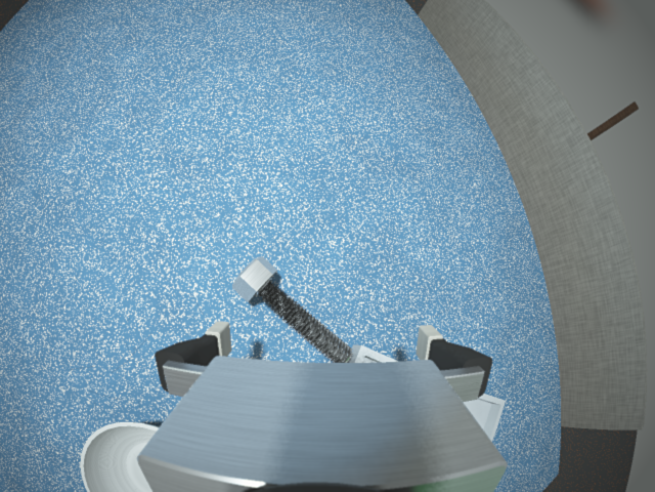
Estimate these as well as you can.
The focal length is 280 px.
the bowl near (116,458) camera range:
13.8cm
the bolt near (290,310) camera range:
21.2cm
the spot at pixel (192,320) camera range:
20.7cm
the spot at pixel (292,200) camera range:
26.6cm
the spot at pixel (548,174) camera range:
48.4cm
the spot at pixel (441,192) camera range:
33.4cm
